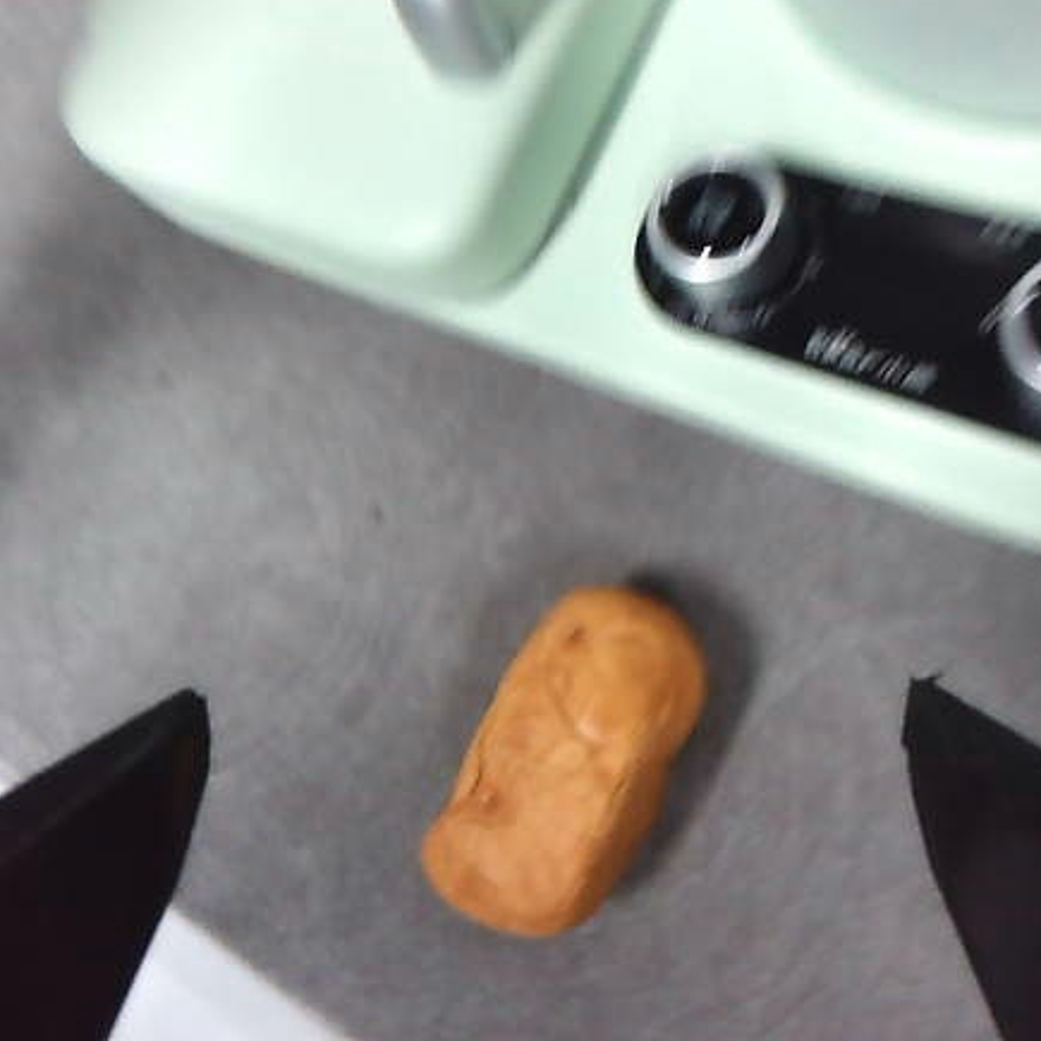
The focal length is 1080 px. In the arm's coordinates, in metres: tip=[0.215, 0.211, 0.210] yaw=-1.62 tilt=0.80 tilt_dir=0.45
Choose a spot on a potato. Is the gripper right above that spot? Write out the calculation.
Potato: pixel (570, 757)
Spot straight below the gripper: (864, 775)
Error right in the image ≈ -0.061 m
Error up in the image ≈ 0.002 m
Image right, in the arm's axes = (cos(yaw), sin(yaw)) = (cos(-1.62), sin(-1.62)) = (-0.049, -0.999)
Image up, in the arm's axes = (-sin(yaw), cos(yaw)) = (0.999, -0.049)
Move = error right · image right + error up · image up = -0.061 · (-0.049, -0.999) + 0.002 · (0.999, -0.049) = (0.005, 0.061) m
Goal = tip + move = (0.215, 0.211) + (0.005, 0.061) = (0.220, 0.272) m
Length of the move = √(0.005² + 0.061²) = 0.061 m
Lined up (within 0.02 m)? 0.061 ≥ 0.02, so no
